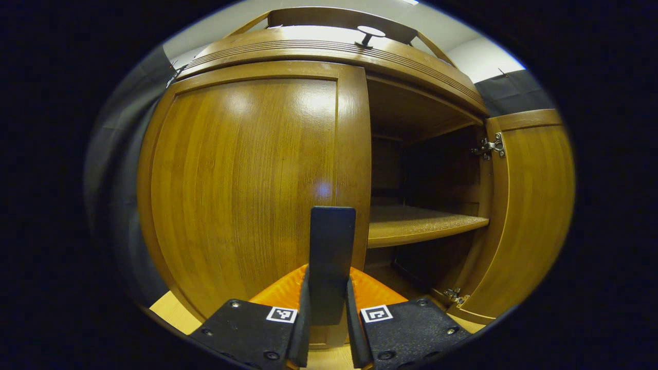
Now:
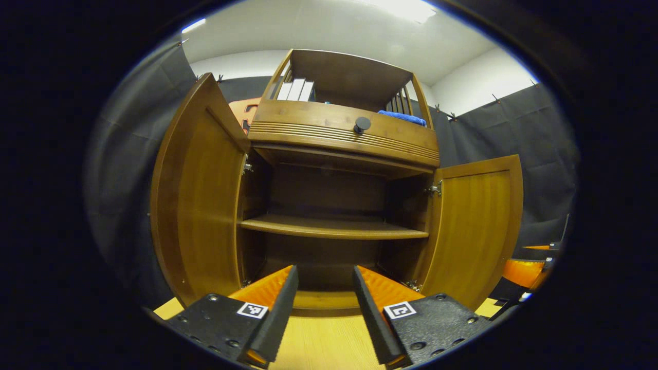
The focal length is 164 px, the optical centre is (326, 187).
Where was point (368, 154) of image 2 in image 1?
[388, 75]
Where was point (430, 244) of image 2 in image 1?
[490, 235]
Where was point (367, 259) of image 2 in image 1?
[382, 256]
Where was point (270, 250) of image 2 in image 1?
hidden
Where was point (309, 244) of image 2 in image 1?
hidden
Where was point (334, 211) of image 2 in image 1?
hidden
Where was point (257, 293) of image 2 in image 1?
on the gripper
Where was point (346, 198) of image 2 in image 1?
hidden
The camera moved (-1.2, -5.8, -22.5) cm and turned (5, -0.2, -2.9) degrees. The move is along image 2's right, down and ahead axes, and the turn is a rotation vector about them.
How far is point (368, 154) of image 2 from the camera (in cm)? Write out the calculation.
Match in image 1: (388, 75)
Lens distortion: too large to triangulate
Depth by eye ≈ 39.1 cm
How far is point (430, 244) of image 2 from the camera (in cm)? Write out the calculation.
Match in image 1: (490, 235)
Lens distortion: too large to triangulate
Depth by eye ≈ 38.7 cm
